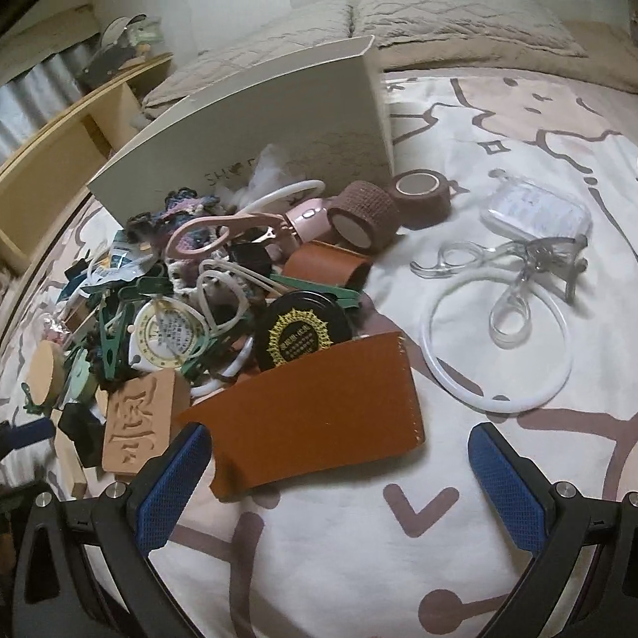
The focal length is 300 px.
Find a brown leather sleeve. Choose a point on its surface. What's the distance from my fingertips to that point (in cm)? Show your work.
Where the fingertips would meet: pixel (344, 420), depth: about 12.9 cm
Brown leather sleeve: pixel (315, 417), depth: about 10.7 cm
Ahead = object depth - fingertip depth = 10.7 - 12.9 = -2.2 cm
Right of the fingertips: about -1.1 cm
Down from the fingertips: about -0.7 cm
Total distance = sqrt(ahead^2 + right^2 + down^2) = sqrt((-2.2)^2 + (-1.1)^2 + (-0.7)^2) = 2.6 cm
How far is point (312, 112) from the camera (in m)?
0.162
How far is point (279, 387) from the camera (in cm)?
11.1
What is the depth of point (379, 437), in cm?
10.3
